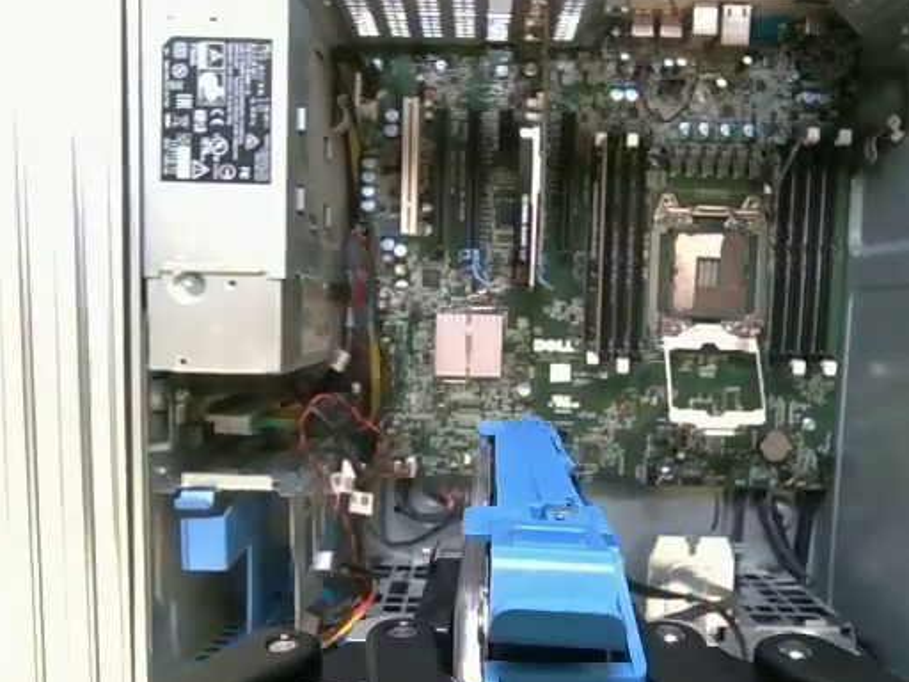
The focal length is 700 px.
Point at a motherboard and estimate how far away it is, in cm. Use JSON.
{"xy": [604, 226], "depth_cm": 45.3}
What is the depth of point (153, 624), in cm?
33.9
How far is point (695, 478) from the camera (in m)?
0.471
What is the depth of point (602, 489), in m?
0.478
